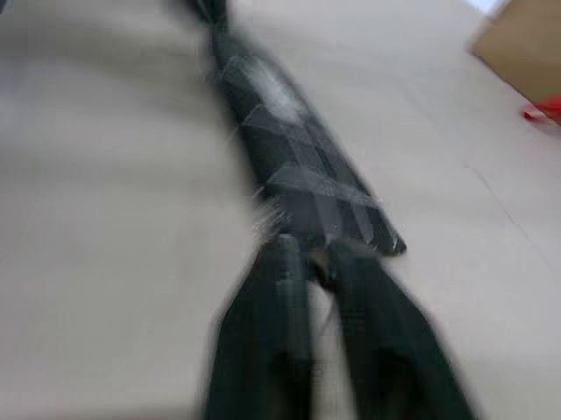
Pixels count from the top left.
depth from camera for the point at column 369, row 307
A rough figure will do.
7 cm

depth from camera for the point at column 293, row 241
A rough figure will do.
8 cm

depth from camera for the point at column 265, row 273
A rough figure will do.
7 cm

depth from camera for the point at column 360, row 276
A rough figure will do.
7 cm

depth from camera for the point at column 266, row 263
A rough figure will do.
8 cm

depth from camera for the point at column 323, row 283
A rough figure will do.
8 cm

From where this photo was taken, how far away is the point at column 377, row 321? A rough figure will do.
6 cm

